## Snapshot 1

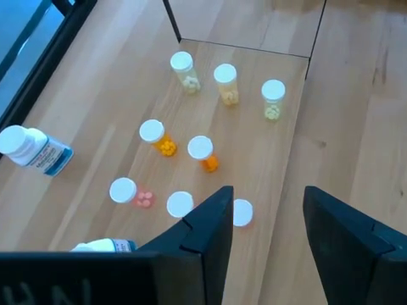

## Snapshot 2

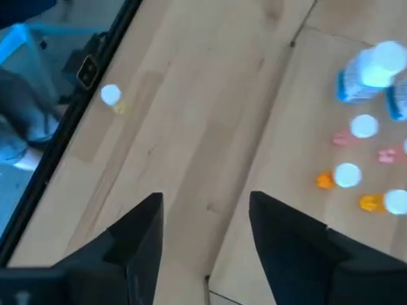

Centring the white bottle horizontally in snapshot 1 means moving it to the right.
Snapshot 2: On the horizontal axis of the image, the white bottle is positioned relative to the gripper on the right.
